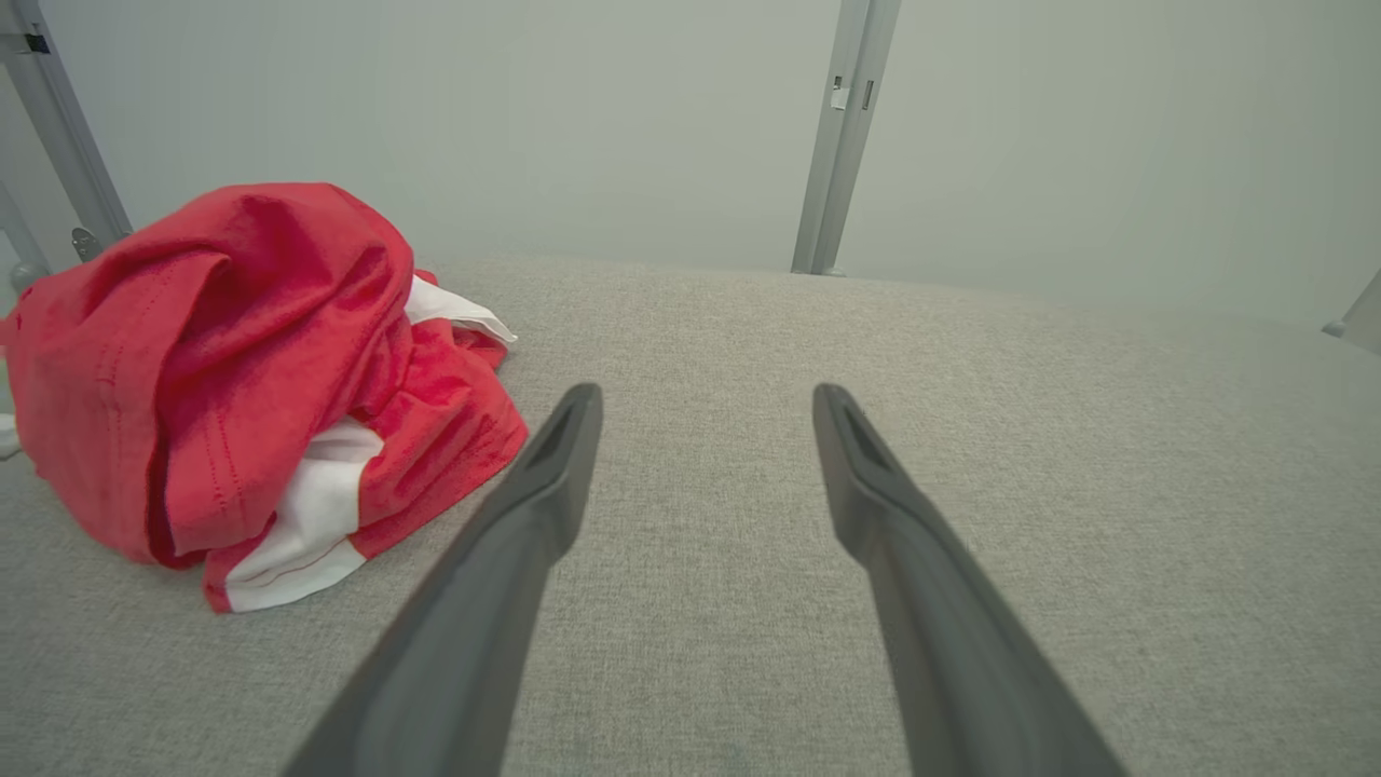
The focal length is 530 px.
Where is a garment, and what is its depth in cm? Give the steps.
Location: (236, 366)
Edge pixels: (147, 227), (368, 559)
Size in the image = √((368 − 147)² + (559 − 227)²) = 399 px
Physical size ≈ 13.6 cm
Distance = focal length × physical size / size in the image = 530 × 13.6 / 399 = 18.1 cm
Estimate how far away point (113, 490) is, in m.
0.17
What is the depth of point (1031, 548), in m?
0.23
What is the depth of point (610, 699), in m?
0.17
